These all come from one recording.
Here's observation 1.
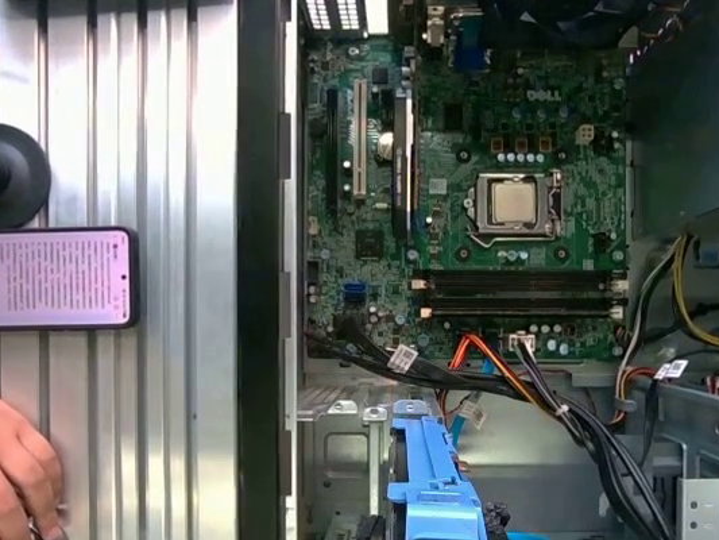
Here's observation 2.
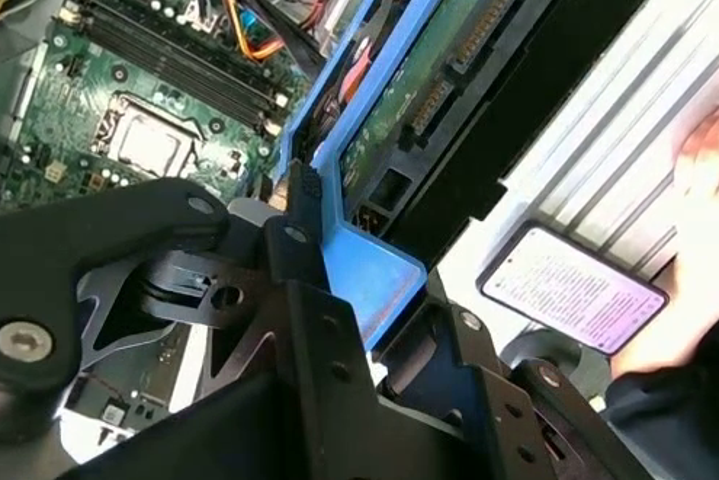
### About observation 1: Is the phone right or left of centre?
Left

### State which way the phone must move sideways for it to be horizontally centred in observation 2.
Left

